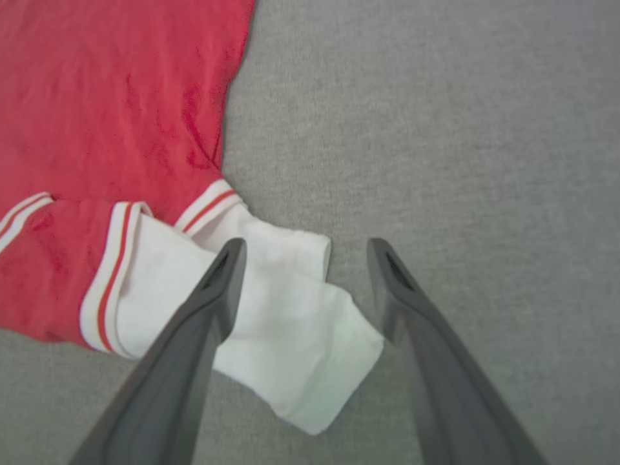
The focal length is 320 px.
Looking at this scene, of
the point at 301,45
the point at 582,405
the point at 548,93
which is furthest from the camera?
the point at 301,45

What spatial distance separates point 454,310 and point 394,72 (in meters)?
0.128

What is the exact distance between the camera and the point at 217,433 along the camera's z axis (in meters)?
0.136

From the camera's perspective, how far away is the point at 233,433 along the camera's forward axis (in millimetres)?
135

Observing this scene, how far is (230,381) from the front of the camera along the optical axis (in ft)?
0.465

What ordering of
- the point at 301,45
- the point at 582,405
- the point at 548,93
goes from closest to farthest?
the point at 582,405 < the point at 548,93 < the point at 301,45

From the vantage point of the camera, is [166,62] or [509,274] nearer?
[509,274]

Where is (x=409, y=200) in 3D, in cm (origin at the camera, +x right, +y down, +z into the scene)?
(4.6, -1.5, 14.9)

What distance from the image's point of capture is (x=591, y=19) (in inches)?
6.63

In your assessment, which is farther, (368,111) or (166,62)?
(166,62)

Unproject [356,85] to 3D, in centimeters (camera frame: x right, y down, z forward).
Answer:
(2.5, -8.1, 17.3)

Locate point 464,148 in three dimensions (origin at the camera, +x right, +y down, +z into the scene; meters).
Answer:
(0.074, -0.041, 0.153)

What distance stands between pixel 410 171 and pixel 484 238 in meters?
0.045

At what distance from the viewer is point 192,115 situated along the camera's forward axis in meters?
0.182

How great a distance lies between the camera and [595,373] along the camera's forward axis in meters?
0.119

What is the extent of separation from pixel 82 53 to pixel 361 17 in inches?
8.17

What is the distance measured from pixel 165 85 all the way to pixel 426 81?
156 millimetres

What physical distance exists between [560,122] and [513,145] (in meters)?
0.026

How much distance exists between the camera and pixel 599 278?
0.419 ft

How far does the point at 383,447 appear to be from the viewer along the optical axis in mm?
125

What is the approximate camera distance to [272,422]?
0.440ft

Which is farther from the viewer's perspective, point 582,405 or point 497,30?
point 497,30

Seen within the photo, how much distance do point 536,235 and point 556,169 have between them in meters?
0.034
